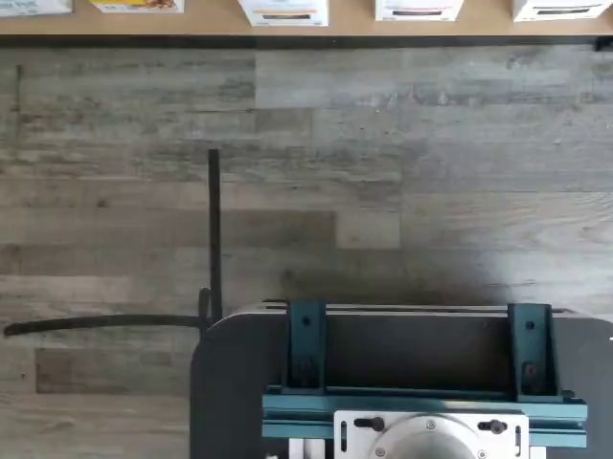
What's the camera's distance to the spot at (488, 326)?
0.62 metres

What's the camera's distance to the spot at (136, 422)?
1.00 metres

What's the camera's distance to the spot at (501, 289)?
0.95 metres

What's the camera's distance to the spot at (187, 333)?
0.99 metres

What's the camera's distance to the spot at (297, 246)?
0.97 metres

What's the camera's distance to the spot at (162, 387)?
0.99 metres

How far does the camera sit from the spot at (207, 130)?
0.98 metres

